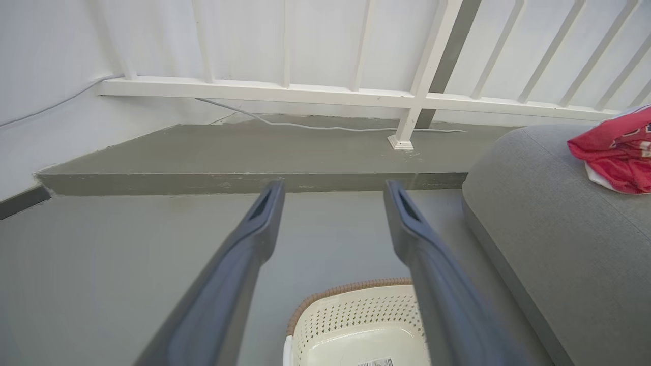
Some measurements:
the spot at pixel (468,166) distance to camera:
32.4 inches.
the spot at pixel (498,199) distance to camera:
21.3 inches.
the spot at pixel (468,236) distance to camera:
27.2 inches.
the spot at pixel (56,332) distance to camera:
16.1 inches.
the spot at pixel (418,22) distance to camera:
33.1 inches.
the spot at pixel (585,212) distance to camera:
15.3 inches.
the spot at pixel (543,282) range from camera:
17.2 inches.
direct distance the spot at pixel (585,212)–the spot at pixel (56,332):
37.0 inches.
